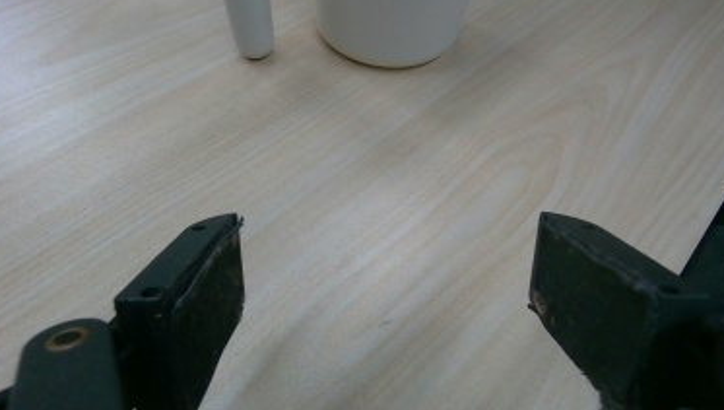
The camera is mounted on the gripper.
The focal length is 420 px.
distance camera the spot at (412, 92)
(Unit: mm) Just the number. 187
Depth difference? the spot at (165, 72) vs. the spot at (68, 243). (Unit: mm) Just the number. 50
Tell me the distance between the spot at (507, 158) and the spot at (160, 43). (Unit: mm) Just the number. 164
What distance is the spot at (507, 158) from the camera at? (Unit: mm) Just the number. 168
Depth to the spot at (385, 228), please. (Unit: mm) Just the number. 145
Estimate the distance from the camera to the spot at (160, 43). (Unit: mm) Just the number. 195
